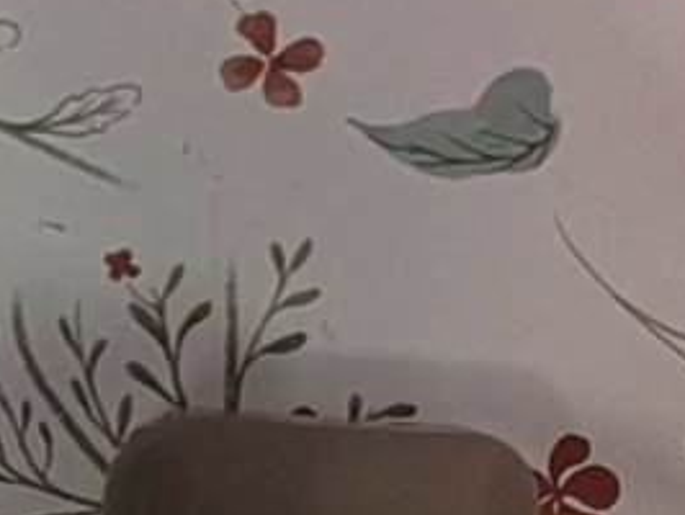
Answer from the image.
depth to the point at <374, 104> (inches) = 4.4
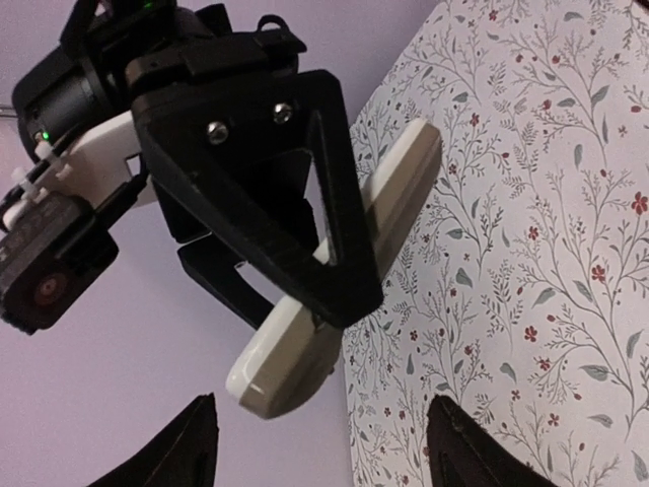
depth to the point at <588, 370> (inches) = 9.1
